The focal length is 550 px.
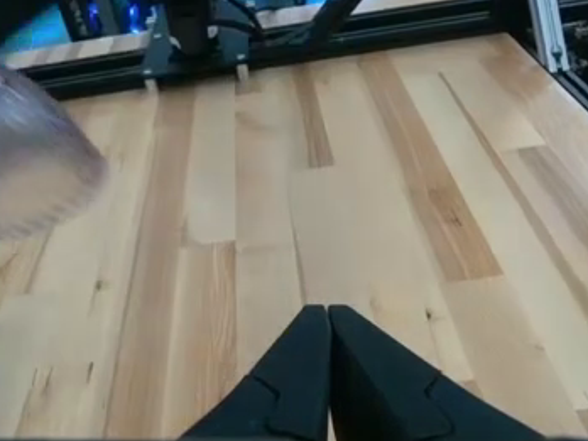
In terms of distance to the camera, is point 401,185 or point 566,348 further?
point 401,185

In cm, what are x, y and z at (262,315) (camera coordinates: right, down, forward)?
(-2.1, 6.3, 36.1)

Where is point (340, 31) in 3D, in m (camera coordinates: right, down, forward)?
(0.055, -0.225, 0.661)

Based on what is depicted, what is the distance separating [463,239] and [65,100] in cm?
50.3

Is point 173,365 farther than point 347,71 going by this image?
No

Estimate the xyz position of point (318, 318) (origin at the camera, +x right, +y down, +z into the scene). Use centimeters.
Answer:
(0.4, 1.8, 9.8)

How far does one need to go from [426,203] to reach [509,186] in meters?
0.07

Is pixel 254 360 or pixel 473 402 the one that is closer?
pixel 473 402

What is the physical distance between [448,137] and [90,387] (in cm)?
35.8

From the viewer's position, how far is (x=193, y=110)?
0.59 metres

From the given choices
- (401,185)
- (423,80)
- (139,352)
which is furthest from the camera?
(423,80)

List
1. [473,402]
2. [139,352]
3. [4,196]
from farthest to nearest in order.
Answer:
[139,352] → [4,196] → [473,402]

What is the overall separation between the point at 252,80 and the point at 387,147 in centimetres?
21.4

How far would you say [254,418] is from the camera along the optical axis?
0.203 feet

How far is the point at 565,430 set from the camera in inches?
10.91

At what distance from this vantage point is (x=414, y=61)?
62.1 centimetres

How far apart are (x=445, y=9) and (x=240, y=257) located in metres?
0.45

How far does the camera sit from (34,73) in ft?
2.24

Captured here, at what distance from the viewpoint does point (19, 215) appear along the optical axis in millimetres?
232

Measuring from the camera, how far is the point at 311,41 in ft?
2.11

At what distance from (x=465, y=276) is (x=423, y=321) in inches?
1.93

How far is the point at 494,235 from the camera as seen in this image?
0.39 m

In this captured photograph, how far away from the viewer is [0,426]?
1.036 ft
